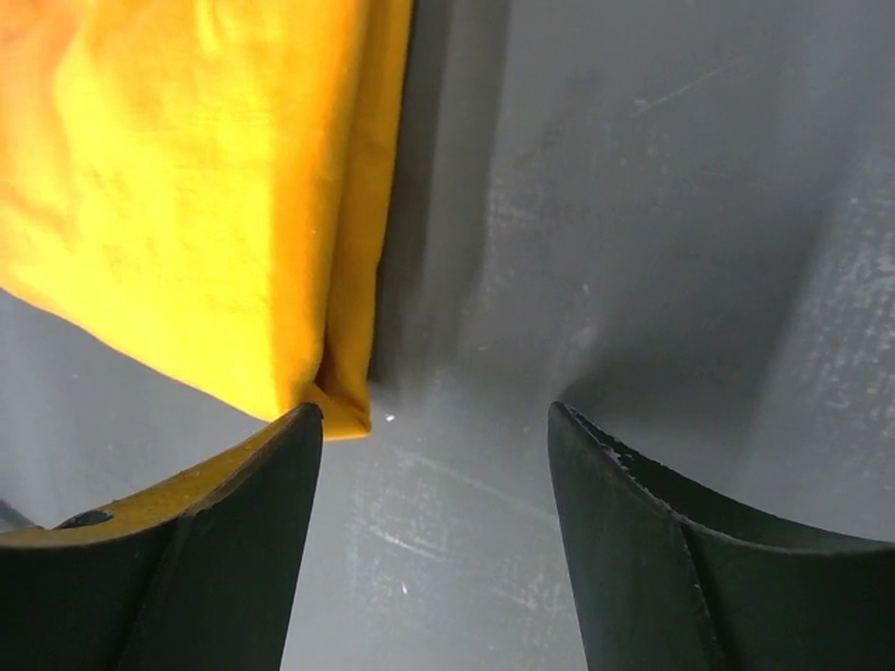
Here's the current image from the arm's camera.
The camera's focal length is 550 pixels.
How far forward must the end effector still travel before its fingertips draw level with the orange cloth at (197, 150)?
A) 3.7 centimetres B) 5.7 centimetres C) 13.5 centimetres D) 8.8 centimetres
A
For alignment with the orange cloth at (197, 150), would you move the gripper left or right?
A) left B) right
A
